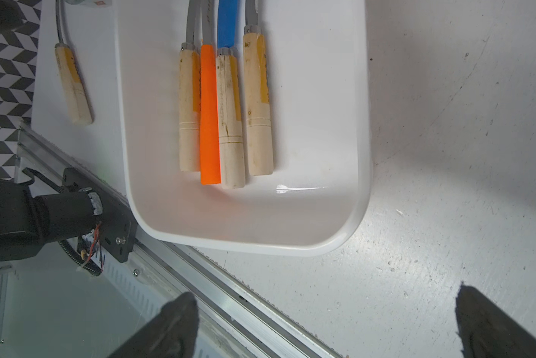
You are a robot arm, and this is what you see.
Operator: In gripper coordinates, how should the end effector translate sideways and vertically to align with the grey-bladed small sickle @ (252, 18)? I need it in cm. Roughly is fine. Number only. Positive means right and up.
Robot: -6, 9
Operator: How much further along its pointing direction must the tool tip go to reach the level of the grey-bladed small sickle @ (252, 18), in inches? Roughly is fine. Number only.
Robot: 9
